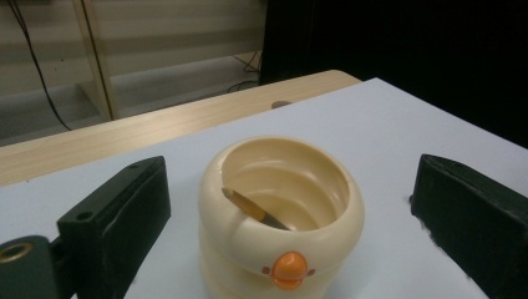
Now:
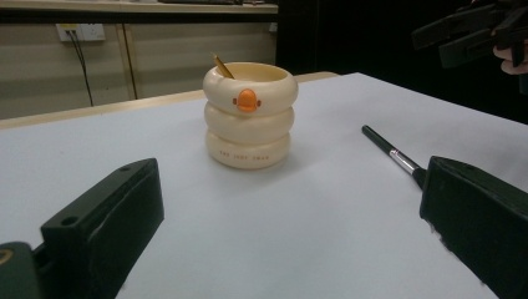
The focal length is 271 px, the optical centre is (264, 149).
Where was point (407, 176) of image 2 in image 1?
out of view
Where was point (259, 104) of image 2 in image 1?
[311, 273]
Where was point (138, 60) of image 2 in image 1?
[100, 26]
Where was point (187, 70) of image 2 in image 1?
[161, 39]
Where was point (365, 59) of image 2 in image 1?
[367, 41]
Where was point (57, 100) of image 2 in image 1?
out of view
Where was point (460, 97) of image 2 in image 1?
[471, 99]
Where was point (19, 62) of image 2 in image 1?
out of view
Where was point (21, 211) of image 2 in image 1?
out of view
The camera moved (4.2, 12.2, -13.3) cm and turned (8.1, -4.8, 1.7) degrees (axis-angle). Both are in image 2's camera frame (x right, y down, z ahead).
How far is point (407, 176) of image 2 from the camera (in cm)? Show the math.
Match in image 1: out of view, so can't triangulate
Depth ≈ 31.5 cm
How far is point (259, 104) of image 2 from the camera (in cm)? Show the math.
Match in image 1: (311, 273)
Lens distortion: small
Without the rotation = (311, 273) rotated by (-8.1, 4.8, -1.7) degrees = (344, 324)
Disparity in y = 324 - 104 = 220 px
Pixels from centre = 324 - 149 = 175 px
Depth = (focal length * move down - pixels from centre * move ahead) / disparity = (271 * 12.2 - 175 * (-13.3)) / 220 = (3306.2 - (-2327.5)) / 220 = 5633.7 / 220 = 25.6 cm
